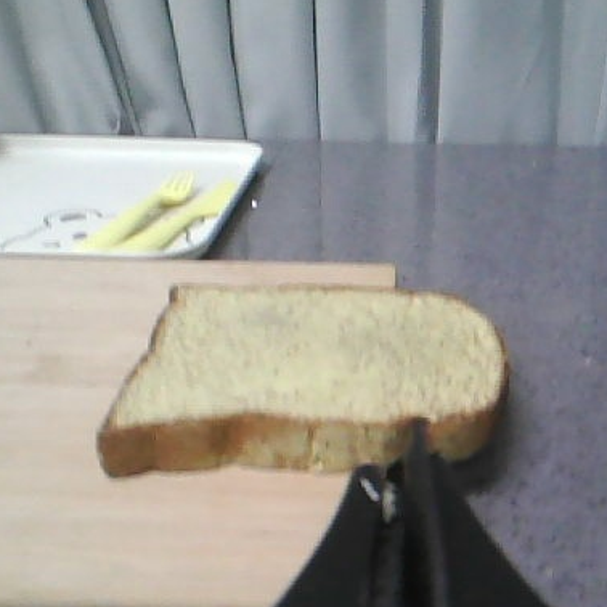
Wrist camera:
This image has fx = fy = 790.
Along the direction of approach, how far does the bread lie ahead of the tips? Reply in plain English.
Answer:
Approx. 16.3 cm.
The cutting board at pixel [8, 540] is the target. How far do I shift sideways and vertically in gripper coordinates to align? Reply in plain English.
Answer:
Go 11.5 cm to the left and 7.7 cm down.
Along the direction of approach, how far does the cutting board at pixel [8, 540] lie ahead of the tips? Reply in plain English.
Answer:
Approx. 9.8 cm.
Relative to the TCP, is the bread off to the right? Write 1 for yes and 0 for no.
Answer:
0
